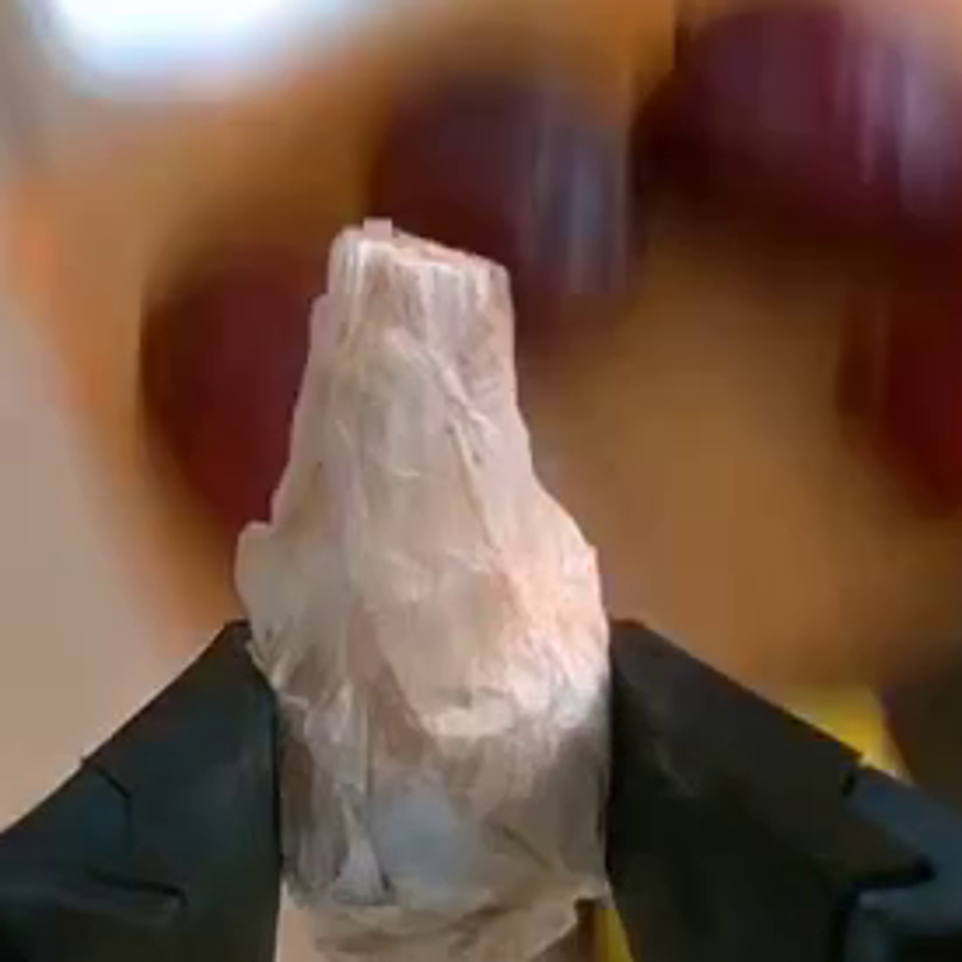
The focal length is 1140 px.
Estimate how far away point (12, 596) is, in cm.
31.1
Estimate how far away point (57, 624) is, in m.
0.306
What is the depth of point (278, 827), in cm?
8.8
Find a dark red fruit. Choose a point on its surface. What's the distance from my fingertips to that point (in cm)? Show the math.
Where the fingertips would meet: pixel (474, 674), depth ≈ 10.9 cm
Dark red fruit: pixel (501, 180), depth ≈ 26.2 cm
Forward = object depth - fingertip depth = 26.2 - 10.9 = 15.3 cm
Right of the fingertips ≈ 2.1 cm
Down from the fingertips ≈ -8.8 cm
Straight-line distance = √(forward² + right² + down²) = √(15.3² + 2.1² + (-8.8)²) = 17.8 cm
